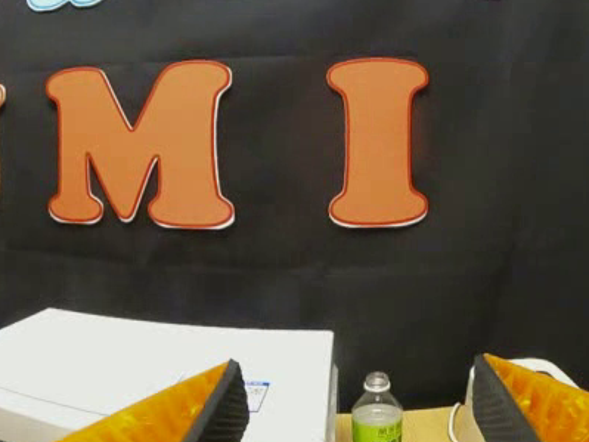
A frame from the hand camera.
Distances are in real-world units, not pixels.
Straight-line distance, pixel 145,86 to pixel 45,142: 23.0 cm.
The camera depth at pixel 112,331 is 53.7 cm.
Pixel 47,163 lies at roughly 77.0 cm from the camera.
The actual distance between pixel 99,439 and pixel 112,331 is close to 47.8 cm.
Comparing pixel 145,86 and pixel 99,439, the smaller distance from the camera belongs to pixel 99,439.
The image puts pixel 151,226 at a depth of 75.9 cm.
